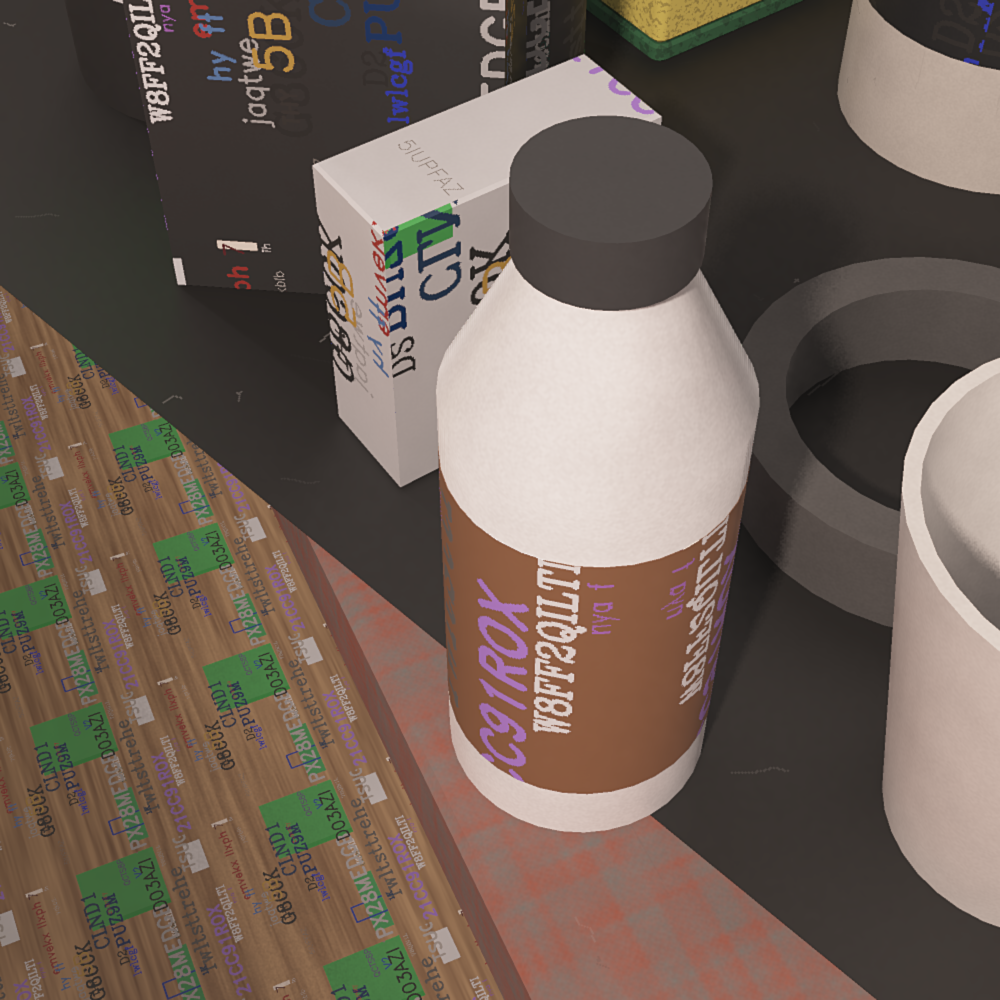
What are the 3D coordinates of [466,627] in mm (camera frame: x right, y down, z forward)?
(-6, 23, 304)

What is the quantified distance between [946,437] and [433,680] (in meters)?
0.127

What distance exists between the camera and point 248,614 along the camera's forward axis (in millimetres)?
1487

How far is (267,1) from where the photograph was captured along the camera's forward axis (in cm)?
37.6

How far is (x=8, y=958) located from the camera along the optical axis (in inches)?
50.10

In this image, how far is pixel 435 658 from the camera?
366 mm

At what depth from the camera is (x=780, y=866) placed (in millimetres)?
332

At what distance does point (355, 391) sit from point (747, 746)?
0.124m

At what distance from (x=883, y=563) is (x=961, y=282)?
9.1cm

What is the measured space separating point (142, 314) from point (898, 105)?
0.712 ft

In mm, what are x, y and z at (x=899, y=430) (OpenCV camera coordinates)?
(99, -17, 410)

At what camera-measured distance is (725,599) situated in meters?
0.307

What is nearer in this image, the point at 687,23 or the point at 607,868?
the point at 607,868

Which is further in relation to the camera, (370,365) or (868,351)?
(868,351)

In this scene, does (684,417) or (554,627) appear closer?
(684,417)

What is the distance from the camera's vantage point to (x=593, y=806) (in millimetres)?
330

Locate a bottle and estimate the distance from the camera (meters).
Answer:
(592,482), 0.259 meters

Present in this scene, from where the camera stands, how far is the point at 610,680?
0.973 ft
